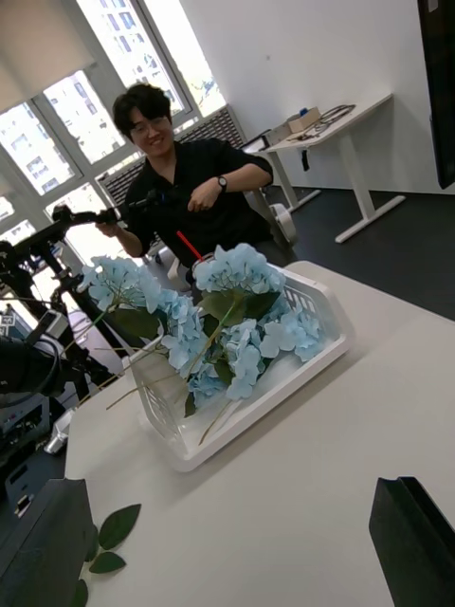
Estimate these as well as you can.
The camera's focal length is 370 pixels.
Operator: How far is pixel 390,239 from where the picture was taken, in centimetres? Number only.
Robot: 235.3
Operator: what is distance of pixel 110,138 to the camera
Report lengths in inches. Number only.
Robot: 161.6
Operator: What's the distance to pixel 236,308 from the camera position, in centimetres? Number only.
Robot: 67.7
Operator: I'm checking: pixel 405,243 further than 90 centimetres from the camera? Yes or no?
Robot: yes
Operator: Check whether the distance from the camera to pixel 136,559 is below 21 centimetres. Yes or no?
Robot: no
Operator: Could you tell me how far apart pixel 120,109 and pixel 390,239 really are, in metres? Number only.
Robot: 1.840
